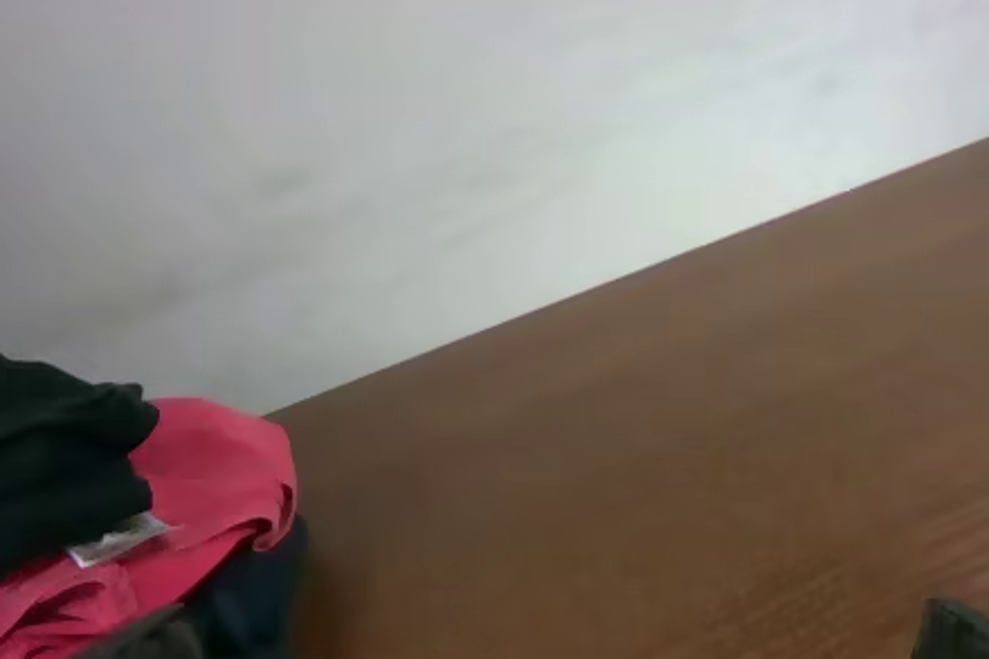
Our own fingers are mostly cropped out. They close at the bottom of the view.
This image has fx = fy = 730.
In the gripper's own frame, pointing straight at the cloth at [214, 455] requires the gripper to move down.
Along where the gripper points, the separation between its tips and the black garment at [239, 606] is 16.2 centimeters.
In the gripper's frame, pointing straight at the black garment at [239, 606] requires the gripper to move down.
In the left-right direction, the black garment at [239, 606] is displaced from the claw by 13.7 centimeters left.
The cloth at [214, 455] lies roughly 30.3 centimeters from the fingertips.
